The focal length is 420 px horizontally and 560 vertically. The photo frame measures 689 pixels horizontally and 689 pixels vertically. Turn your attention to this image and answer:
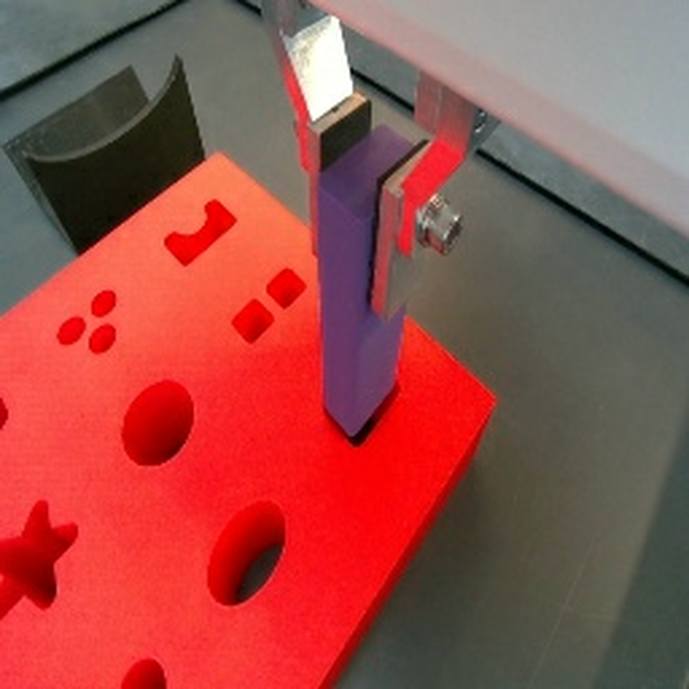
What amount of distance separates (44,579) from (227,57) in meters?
0.408

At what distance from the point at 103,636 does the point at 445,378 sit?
172mm

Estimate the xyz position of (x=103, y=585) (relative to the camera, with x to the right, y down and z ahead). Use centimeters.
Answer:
(-9.7, 7.4, 17.3)

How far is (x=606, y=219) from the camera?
0.317 m

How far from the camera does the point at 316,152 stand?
12.2 centimetres

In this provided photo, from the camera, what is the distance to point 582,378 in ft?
0.875

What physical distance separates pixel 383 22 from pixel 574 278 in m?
0.279

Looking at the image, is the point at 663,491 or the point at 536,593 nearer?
the point at 536,593

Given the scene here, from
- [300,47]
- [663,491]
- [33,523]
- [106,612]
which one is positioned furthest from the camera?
[663,491]

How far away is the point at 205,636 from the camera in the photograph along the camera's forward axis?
0.539 ft

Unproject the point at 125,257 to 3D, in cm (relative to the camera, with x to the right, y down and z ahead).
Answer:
(-12.9, -4.2, 25.6)

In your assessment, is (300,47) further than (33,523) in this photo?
No

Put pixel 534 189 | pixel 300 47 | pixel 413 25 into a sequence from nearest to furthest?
pixel 413 25, pixel 300 47, pixel 534 189

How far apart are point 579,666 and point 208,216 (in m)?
0.277

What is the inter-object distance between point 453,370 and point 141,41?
0.473m

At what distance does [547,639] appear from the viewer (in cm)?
20.4

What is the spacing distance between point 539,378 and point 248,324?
0.183 meters

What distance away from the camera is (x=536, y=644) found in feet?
0.665

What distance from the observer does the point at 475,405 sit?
20.6cm

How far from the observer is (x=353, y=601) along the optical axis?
0.169m

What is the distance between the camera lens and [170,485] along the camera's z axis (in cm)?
19.2

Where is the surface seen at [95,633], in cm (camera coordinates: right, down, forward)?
(-9.6, 8.5, 16.5)

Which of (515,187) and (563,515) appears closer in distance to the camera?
(563,515)
